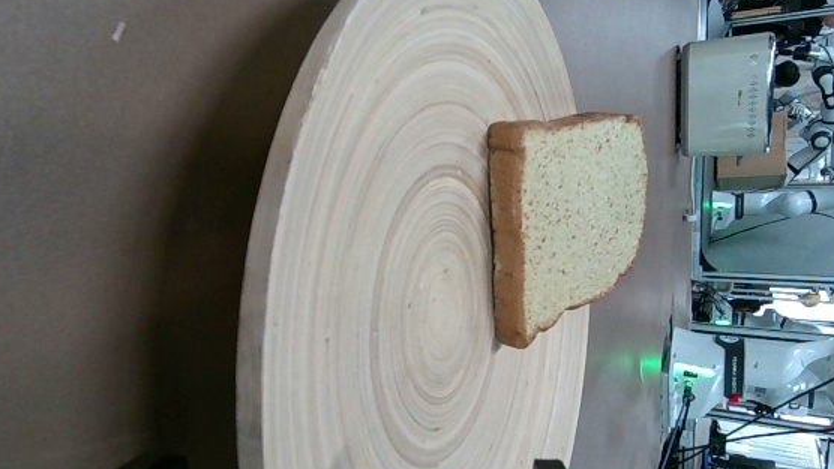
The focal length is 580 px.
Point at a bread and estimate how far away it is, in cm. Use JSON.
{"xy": [569, 177], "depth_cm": 30.4}
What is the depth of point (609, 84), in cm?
63.1
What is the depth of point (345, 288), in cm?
18.2
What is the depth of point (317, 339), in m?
0.160
